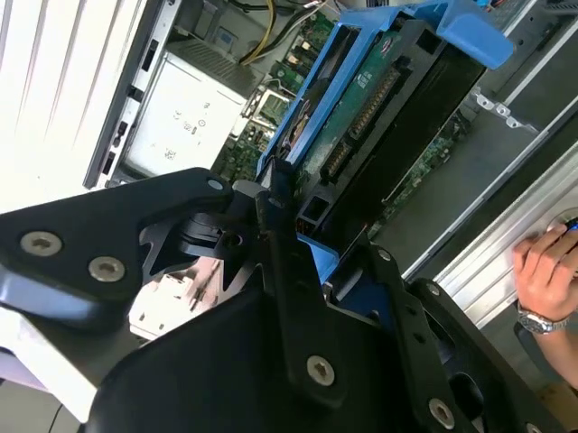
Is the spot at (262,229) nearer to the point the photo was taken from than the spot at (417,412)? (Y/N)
N
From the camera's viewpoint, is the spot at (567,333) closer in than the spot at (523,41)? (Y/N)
N
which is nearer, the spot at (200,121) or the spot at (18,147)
the spot at (200,121)
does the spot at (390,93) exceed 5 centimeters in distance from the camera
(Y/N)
Y
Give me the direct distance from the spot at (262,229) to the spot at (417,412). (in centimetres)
6.0 centimeters
